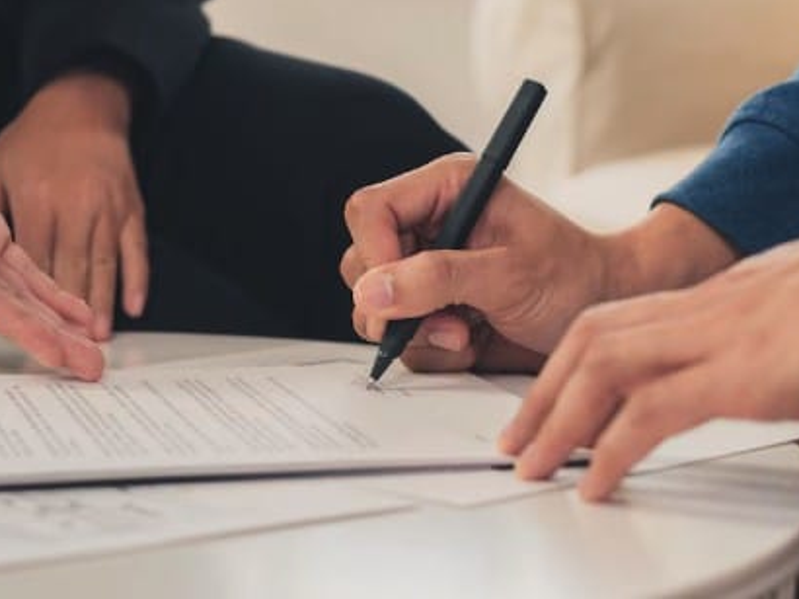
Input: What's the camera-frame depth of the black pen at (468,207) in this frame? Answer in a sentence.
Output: The camera sees the black pen at (468,207) at a depth of 1131 millimetres.
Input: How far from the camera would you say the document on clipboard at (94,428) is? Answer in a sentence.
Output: Relative to the camera, the document on clipboard at (94,428) sits at a depth of 1020 millimetres.
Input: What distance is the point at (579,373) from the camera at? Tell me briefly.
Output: The depth of the point at (579,373) is 966 millimetres.
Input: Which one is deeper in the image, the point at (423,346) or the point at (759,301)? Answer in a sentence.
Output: Out of the point at (759,301) and the point at (423,346), the one further from the camera is the point at (423,346).
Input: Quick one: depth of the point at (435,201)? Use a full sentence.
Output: The camera's distance to the point at (435,201) comes out to 1163 millimetres.
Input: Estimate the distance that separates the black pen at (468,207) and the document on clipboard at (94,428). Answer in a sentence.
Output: The distance of the black pen at (468,207) from the document on clipboard at (94,428) is about 181 millimetres.
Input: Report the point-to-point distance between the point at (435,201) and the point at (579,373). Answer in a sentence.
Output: The estimated distance from the point at (579,373) to the point at (435,201) is 208 millimetres.
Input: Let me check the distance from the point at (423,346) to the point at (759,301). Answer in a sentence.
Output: The point at (759,301) lies at a distance from the point at (423,346) of about 228 millimetres.
